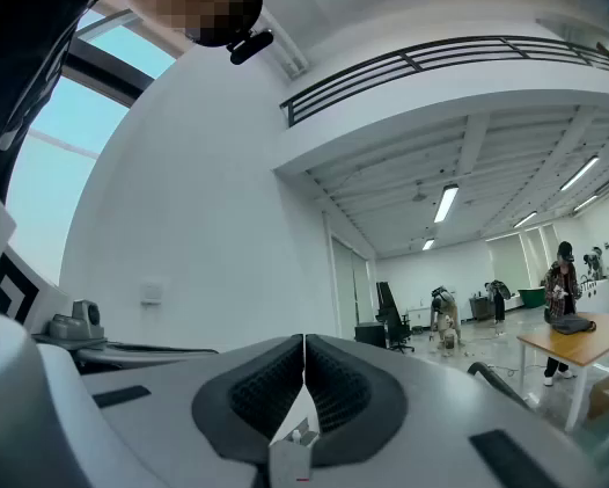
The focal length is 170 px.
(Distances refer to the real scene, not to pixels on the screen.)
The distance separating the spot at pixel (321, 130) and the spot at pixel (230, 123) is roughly 75 cm.
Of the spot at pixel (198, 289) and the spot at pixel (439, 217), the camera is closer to the spot at pixel (198, 289).
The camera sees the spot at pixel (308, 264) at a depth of 180 cm.
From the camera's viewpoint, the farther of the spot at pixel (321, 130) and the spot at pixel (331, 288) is the spot at pixel (331, 288).
